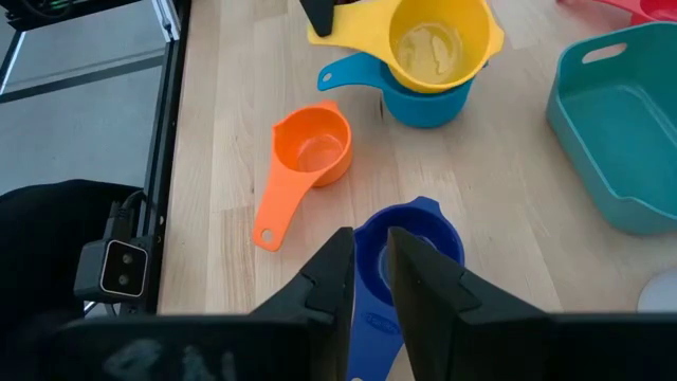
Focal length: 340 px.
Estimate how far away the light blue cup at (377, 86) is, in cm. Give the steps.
True size: about 12.6 cm
Opposite edges: (320, 73), (461, 106)
Apparent size = sqrt((461 - 320)^2 + (106 - 73)^2) = 145 px
Depth = focal length * true size / apparent size = 340 * 12.6 / 145 = 29.5 cm
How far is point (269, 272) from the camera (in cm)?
28.3
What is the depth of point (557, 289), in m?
0.242
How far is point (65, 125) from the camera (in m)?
1.429
